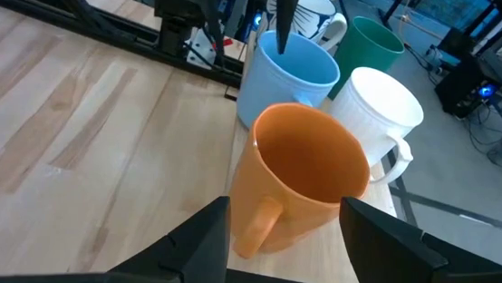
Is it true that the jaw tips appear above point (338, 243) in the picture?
Yes.
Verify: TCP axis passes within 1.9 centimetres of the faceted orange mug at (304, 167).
No.
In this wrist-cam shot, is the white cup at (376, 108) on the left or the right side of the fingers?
Right.
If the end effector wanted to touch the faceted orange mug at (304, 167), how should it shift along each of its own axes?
2.2 centimetres to the right, then 3.8 centimetres down, then 13.0 centimetres forward.
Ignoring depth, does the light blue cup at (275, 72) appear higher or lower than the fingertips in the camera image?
Higher.
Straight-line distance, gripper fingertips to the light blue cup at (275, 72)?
Approx. 17.6 centimetres.
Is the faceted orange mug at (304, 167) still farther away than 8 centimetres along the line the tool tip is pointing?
Yes.
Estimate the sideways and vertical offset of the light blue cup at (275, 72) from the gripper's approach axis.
0.1 centimetres to the left, then 3.5 centimetres up.
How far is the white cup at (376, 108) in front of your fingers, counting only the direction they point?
Approx. 18.1 centimetres.
